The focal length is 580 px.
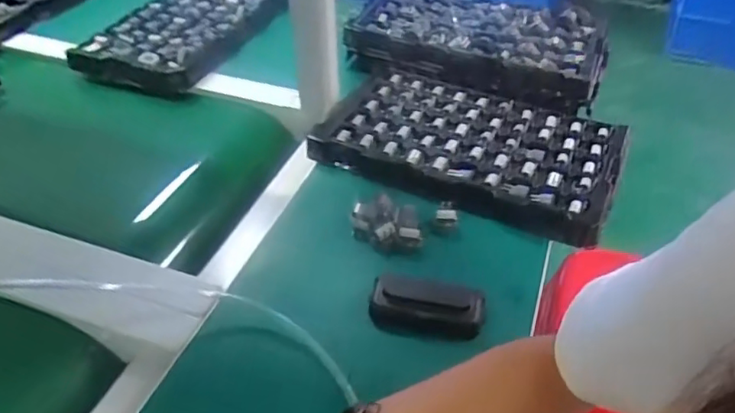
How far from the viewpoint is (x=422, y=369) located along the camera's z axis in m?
0.544

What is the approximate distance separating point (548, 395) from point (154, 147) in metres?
0.745

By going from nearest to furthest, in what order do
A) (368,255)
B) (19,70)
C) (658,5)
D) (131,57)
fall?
(368,255) → (131,57) → (19,70) → (658,5)

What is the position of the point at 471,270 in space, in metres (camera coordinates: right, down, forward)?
(0.107, 0.066, 0.598)

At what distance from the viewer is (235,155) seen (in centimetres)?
94.1

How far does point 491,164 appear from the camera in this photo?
0.691 m

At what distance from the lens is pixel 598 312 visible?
39.4cm

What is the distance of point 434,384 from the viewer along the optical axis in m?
0.443

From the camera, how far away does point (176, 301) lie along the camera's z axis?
0.561 m

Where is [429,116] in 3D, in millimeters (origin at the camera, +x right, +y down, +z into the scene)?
(84, -121, 774)

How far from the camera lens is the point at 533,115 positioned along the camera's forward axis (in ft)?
2.524

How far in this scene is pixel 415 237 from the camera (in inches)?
24.47

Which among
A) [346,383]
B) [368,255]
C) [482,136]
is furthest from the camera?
[482,136]

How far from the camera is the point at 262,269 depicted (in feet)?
1.904

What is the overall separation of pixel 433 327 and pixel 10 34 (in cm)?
88.6

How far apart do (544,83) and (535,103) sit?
3.3 cm

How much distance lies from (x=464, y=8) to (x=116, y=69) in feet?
1.784

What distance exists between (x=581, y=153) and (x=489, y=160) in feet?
0.382

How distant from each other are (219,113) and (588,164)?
1.735ft

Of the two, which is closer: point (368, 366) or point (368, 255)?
point (368, 366)

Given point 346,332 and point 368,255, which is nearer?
point 346,332

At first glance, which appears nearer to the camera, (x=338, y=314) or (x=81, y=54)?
(x=338, y=314)

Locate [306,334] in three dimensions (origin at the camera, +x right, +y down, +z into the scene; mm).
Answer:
(-55, 118, 549)
